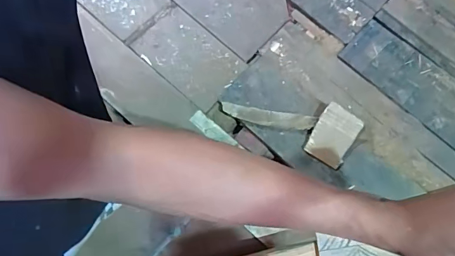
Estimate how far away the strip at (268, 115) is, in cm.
59.7
